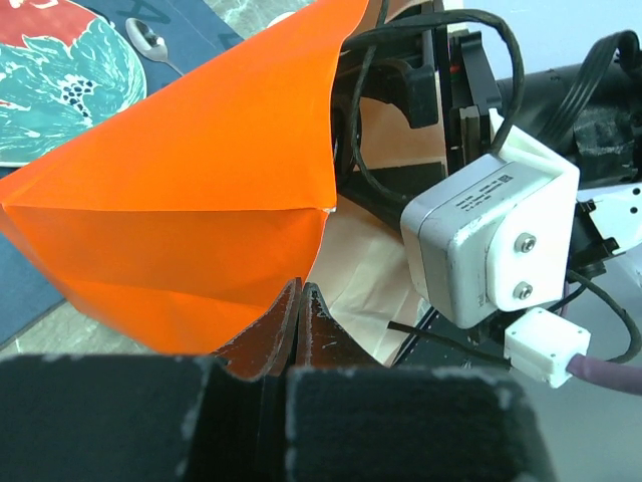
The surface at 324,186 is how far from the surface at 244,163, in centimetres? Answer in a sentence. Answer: distance from the surface at 244,163 to the surface at 324,186 is roughly 3.3 cm
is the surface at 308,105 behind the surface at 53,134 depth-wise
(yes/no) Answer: No
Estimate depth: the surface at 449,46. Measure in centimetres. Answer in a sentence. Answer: The surface at 449,46 is at a depth of 18.5 cm.
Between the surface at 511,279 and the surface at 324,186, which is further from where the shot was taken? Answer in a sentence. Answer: When the surface at 324,186 and the surface at 511,279 are compared by camera distance, the farther is the surface at 324,186.
